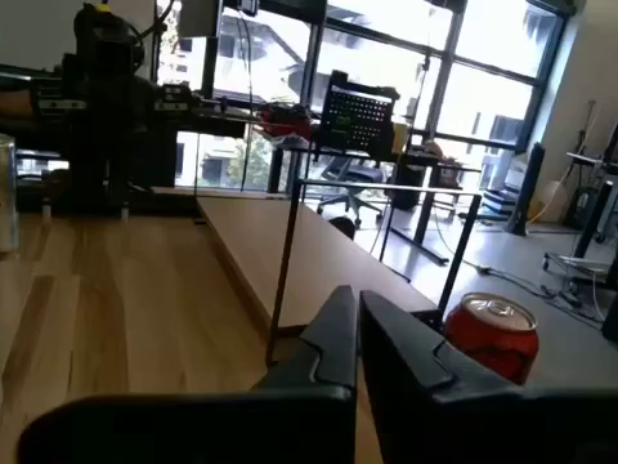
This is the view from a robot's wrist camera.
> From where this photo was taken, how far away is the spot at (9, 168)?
Maybe 0.5 m.
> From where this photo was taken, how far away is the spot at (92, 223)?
Maybe 0.6 m.
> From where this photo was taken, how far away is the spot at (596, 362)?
Maybe 2.2 m.
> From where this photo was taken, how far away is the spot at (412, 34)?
Maybe 3.8 m.
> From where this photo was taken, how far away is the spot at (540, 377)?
Maybe 2.0 m.
